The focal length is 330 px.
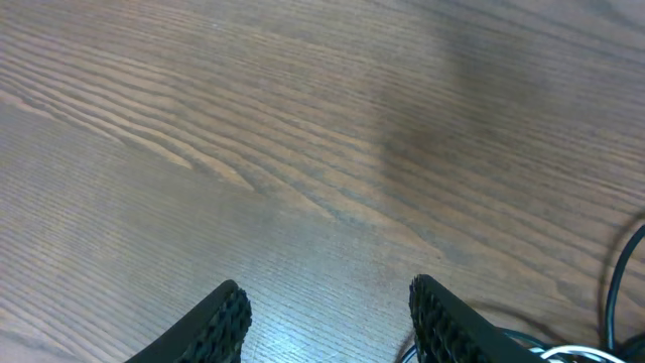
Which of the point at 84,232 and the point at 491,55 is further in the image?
the point at 84,232

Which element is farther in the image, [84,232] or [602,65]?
[84,232]

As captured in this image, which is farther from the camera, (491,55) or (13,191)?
(13,191)

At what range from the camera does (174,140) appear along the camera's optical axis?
0.964 ft

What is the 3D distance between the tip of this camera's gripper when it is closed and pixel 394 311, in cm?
17.0

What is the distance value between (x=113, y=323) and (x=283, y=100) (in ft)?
0.780

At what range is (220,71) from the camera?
0.984 feet

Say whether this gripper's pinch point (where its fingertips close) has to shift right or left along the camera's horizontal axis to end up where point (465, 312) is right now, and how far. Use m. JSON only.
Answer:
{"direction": "right", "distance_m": 0.032}

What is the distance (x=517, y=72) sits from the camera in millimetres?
261

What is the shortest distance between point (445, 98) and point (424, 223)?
0.339 feet

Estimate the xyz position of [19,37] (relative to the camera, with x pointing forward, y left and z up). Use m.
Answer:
(0.341, 0.320, 0.151)

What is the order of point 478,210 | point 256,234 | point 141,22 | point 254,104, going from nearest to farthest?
point 478,210, point 256,234, point 254,104, point 141,22

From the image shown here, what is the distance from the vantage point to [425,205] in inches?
9.99

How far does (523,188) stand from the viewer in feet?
0.806

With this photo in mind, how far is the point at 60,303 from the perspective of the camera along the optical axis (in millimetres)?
283

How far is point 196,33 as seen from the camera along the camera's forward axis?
311 millimetres

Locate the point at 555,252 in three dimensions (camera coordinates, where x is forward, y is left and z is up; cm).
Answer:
(23.5, -16.7, -5.1)

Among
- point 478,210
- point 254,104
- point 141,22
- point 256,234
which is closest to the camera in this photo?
point 478,210

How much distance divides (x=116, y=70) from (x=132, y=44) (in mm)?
29

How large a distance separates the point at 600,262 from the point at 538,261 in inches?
1.60

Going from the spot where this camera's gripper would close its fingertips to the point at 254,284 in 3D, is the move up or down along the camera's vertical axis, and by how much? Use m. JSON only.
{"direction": "down", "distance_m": 0.048}

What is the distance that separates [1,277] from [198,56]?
269 millimetres

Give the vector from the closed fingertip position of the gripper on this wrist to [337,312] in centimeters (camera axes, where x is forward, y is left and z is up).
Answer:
(15.4, -1.0, -6.5)

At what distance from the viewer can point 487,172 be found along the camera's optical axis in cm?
25.1

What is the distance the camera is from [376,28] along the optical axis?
0.936 feet

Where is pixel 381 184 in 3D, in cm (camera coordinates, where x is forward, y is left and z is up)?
(26.1, -4.5, -0.1)

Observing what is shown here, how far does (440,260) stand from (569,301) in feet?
0.299
